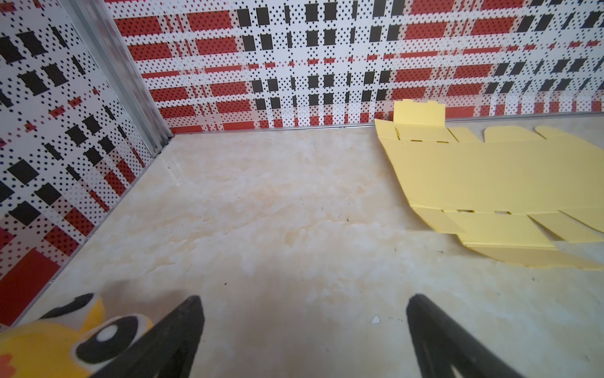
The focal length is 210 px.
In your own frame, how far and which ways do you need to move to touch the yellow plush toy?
141 millimeters left / 46 millimeters down / 14 millimeters forward.
